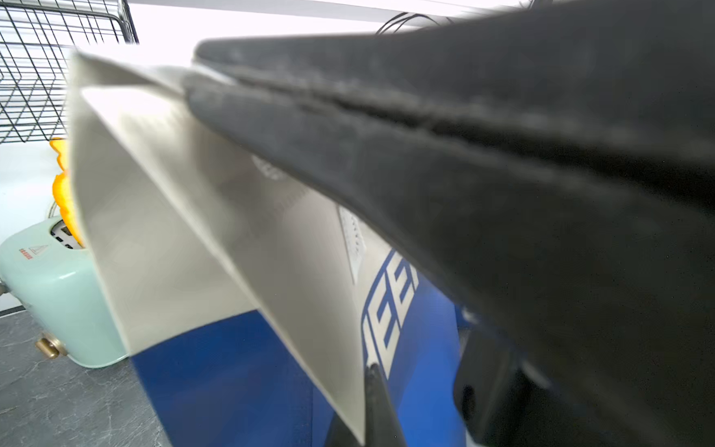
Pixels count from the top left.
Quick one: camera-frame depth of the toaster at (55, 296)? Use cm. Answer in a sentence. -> The camera is separated from the toaster at (55, 296) by 29.5 cm.
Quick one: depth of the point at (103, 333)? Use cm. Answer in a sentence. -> The camera is separated from the point at (103, 333) by 34.3 cm.
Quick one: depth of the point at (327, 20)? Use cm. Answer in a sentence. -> The camera is separated from the point at (327, 20) by 44.8 cm.
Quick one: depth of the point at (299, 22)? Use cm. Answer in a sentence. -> The camera is separated from the point at (299, 22) by 43.1 cm.
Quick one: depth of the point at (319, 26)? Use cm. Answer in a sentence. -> The camera is separated from the point at (319, 26) by 44.8 cm.
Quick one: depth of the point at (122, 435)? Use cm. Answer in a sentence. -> The camera is separated from the point at (122, 435) by 33.2 cm.
